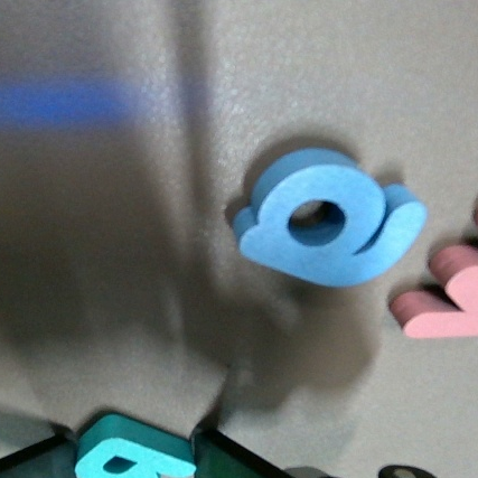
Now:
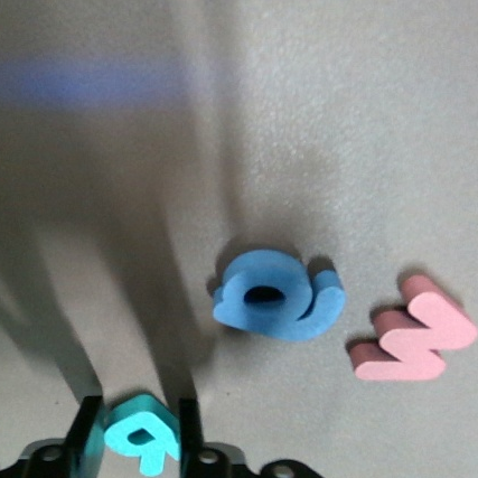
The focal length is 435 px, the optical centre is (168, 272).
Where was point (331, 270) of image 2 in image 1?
[402, 185]
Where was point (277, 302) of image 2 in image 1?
[330, 229]
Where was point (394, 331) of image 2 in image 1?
[468, 271]
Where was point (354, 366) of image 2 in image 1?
[401, 322]
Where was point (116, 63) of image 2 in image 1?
out of view
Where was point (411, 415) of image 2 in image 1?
[439, 383]
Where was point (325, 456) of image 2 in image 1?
[331, 438]
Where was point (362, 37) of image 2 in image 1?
out of view
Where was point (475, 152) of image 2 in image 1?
out of view
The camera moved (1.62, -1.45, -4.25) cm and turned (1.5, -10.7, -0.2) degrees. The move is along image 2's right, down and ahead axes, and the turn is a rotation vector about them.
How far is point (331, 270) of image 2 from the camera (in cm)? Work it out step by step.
Match in image 1: (402, 185)
Lens distortion: small
Without the rotation = (402, 185) rotated by (-1.5, 10.7, 0.2) degrees = (519, 187)
Disparity in x = 519 - 331 = 188 px
Pixels from centre = 519 - 168 = 351 px
Depth = (focal length × move right - pixels from centre × move ahead) / disparity = (435 × 1.62 - 351 × (-4.25)) / 188 = (704.7 - (-1491.75)) / 188 = 2196.45 / 188 = 11.7 cm
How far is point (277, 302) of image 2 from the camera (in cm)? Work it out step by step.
Match in image 1: (330, 229)
Lens distortion: small
Without the rotation = (330, 229) rotated by (-1.5, 10.7, 0.2) degrees = (430, 238)
Disparity in x = 430 - 277 = 153 px
Pixels from centre = 430 - 168 = 262 px
Depth = (focal length × move right - pixels from centre × move ahead) / disparity = (435 × 1.62 - 262 × (-4.25)) / 153 = (704.7 - (-1113.5)) / 153 = 1818.2 / 153 = 11.9 cm
